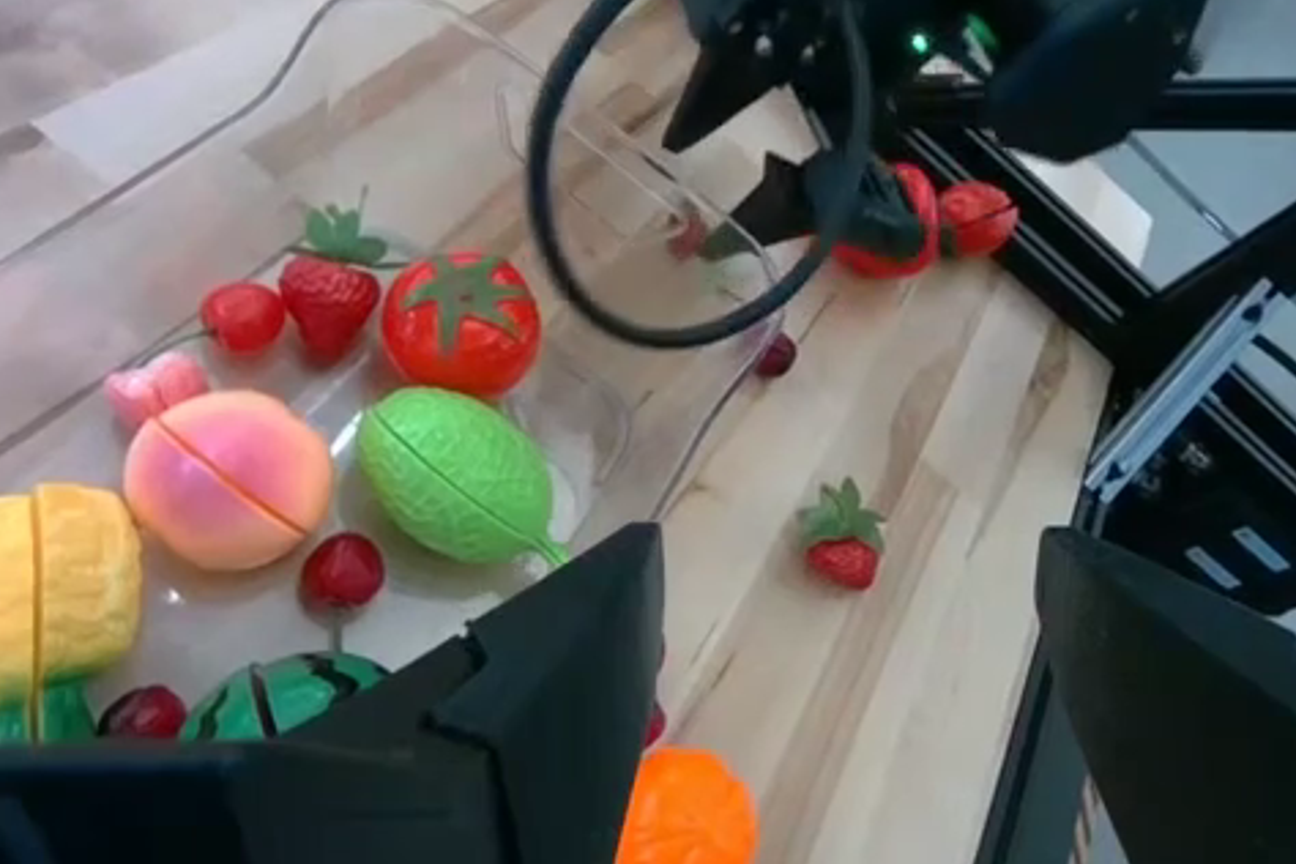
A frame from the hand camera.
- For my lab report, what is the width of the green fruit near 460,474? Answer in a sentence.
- A gripper closing on the green fruit near 460,474 needs an opening of about 5.8cm.
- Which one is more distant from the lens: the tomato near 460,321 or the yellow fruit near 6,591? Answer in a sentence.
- Between the tomato near 460,321 and the yellow fruit near 6,591, the one lying at greater depth is the tomato.
